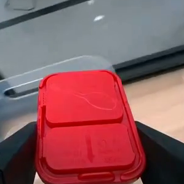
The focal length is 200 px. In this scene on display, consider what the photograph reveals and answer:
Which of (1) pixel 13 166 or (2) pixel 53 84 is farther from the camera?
(2) pixel 53 84

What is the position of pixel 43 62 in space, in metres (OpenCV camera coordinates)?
(-0.316, -0.193, 1.283)

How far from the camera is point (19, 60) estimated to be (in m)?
1.308

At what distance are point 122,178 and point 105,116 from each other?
1.10 inches

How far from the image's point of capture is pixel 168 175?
0.074m

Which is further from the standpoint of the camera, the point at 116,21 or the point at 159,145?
the point at 116,21

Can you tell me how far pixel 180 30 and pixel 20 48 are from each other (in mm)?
1040

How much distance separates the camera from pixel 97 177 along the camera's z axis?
78 millimetres

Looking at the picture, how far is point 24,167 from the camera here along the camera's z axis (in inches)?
2.90

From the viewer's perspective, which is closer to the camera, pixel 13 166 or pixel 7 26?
pixel 13 166

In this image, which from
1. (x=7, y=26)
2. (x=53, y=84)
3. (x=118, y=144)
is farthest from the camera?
(x=7, y=26)

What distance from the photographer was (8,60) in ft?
4.319

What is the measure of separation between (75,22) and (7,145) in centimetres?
144.0

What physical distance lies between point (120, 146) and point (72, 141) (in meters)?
0.020

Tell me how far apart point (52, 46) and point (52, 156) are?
4.348 ft

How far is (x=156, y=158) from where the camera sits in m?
0.081

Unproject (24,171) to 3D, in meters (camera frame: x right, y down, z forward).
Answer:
(-0.026, 0.031, 0.074)

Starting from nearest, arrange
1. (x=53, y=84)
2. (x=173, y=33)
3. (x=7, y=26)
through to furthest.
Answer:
(x=53, y=84), (x=173, y=33), (x=7, y=26)

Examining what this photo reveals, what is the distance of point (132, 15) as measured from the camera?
1.398m

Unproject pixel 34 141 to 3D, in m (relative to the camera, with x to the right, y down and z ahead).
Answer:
(-0.026, 0.022, 0.087)

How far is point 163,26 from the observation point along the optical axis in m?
1.336

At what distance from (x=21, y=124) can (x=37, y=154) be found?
154 mm

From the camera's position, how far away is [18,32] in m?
1.420
